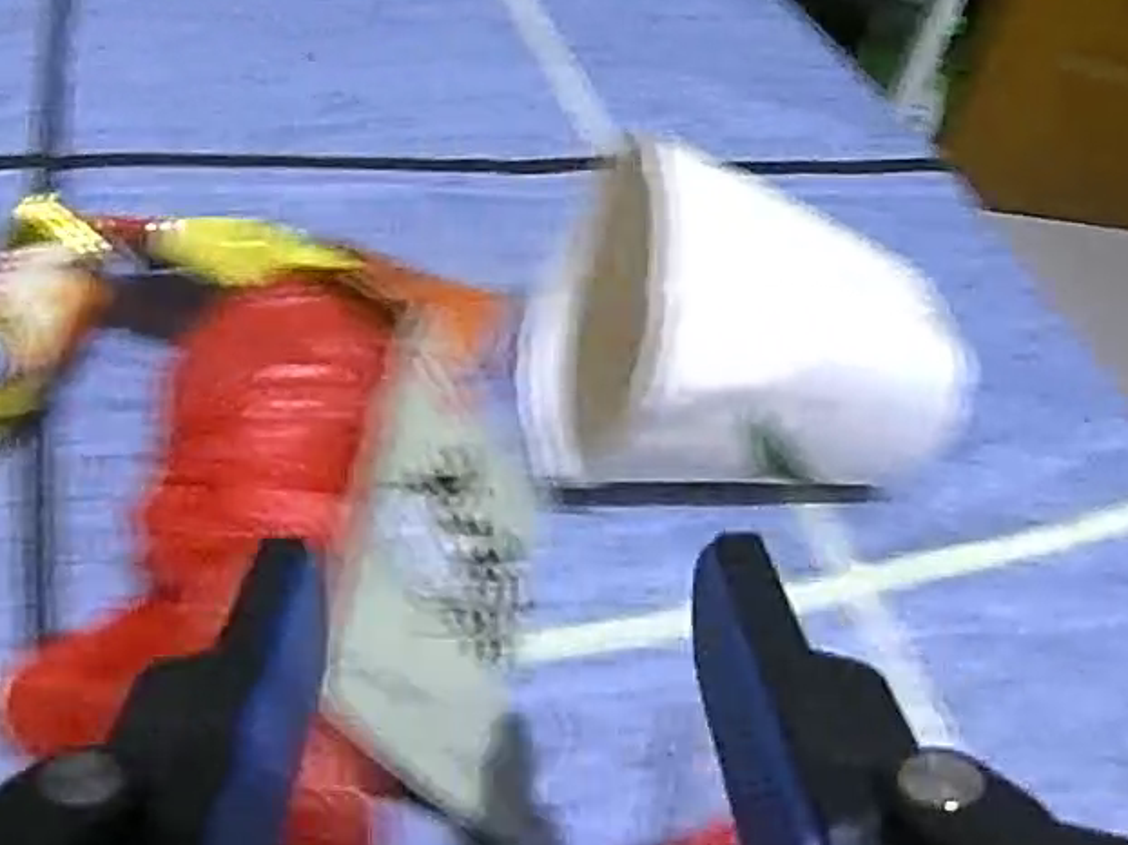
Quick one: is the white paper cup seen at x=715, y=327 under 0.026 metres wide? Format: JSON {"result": false}
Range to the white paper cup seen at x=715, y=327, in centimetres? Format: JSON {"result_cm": 20.6}
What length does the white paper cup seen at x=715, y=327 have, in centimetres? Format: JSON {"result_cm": 9.8}
